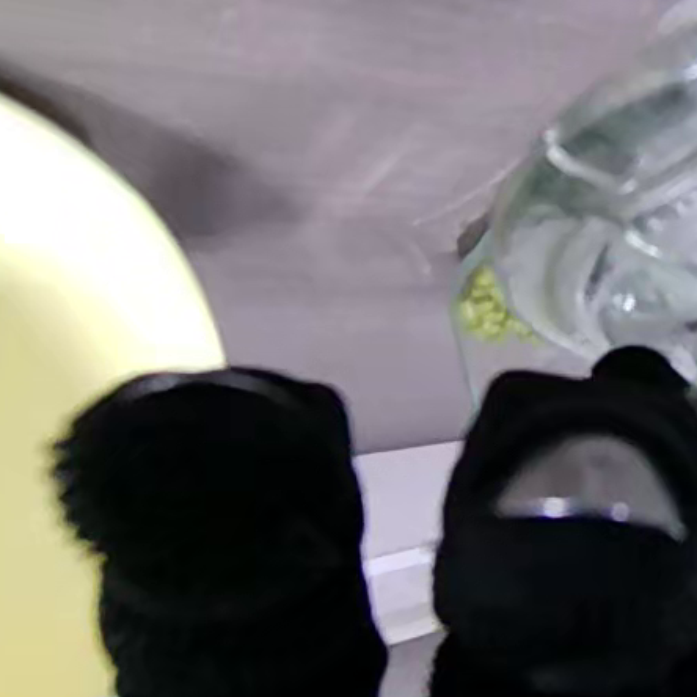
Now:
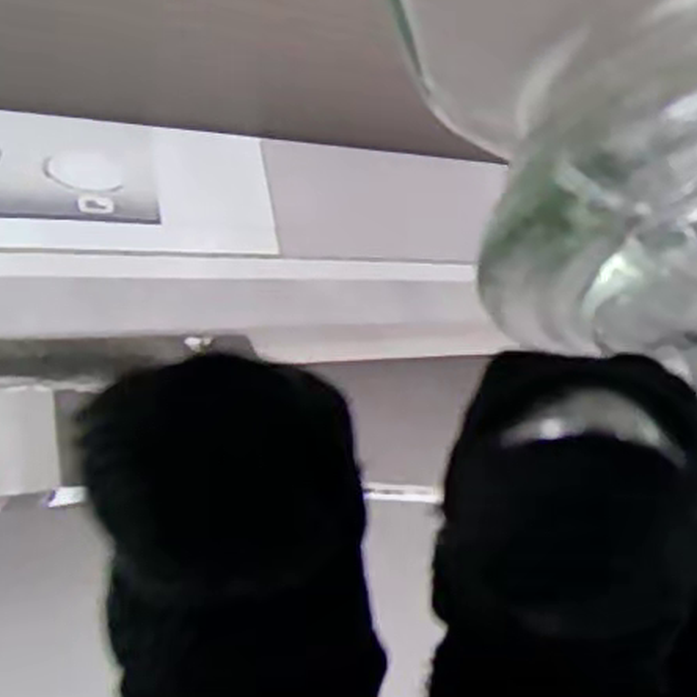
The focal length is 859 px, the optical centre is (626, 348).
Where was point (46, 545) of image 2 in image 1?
out of view
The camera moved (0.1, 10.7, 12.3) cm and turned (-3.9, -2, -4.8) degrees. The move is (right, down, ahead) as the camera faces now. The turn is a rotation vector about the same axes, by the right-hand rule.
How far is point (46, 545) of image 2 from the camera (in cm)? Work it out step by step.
Match in image 1: out of view, so can't triangulate
Estimated depth ≈ 26.9 cm
